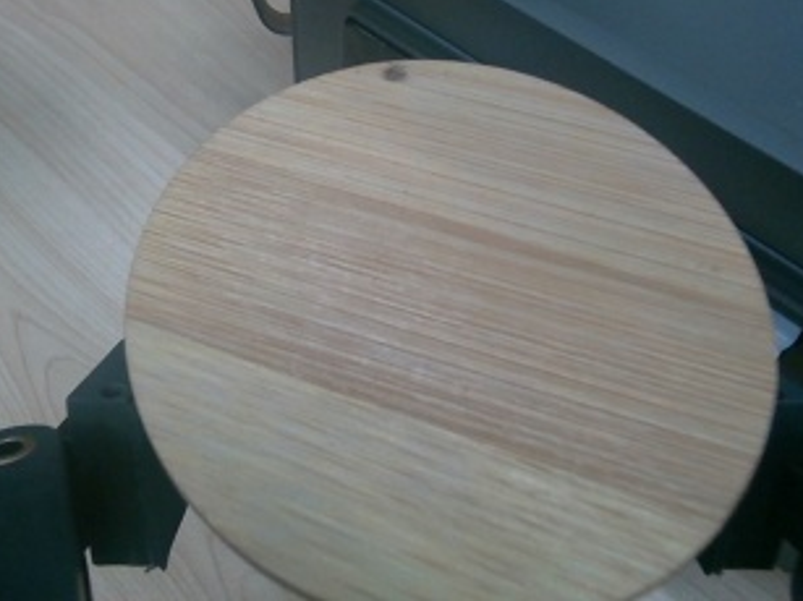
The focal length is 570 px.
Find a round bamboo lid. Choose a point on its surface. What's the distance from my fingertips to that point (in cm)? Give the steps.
Where the fingertips would meet: at (402, 320), depth ~ 11.2 cm
Round bamboo lid: at (451, 330), depth ~ 6.7 cm
Forward = object depth - fingertip depth = 6.7 - 11.2 = -4.5 cm
Right of the fingertips ~ 0.2 cm
Down from the fingertips ~ -0.1 cm
Distance = sqrt(forward**2 + right**2 + down**2) = sqrt((-4.5)**2 + 0.2**2 + (-0.1)**2) = 4.5 cm
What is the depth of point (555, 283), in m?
0.069
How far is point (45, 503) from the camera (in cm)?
6.0
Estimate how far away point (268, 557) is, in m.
0.057
